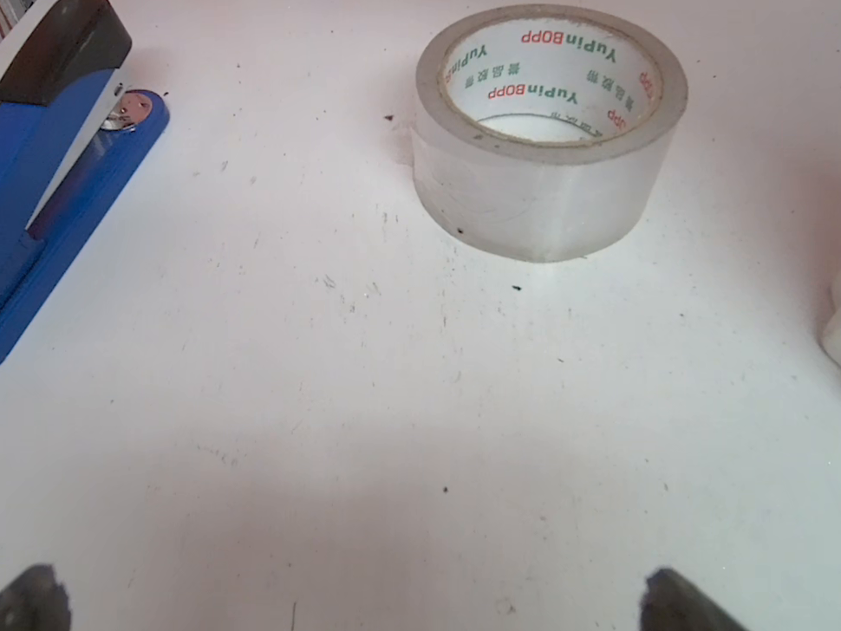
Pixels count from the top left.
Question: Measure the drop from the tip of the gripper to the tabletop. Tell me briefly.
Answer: To bring its tips level with the tabletop, the hand must descend 6.8 centimeters.

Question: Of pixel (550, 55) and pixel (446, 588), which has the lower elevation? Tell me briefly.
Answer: The one that's lower is pixel (446, 588).

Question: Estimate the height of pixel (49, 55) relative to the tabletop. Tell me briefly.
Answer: Pixel (49, 55) is 5.8 centimeters above the tabletop.

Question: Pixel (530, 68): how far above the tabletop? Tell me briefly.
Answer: Measured up from the tabletop, pixel (530, 68) is at 2.4 centimeters.

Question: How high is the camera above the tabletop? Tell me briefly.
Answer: The lens's height over the tabletop is 17.3 centimeters.

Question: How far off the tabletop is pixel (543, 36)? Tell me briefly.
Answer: Measured up from the tabletop, pixel (543, 36) is at 3.9 centimeters.

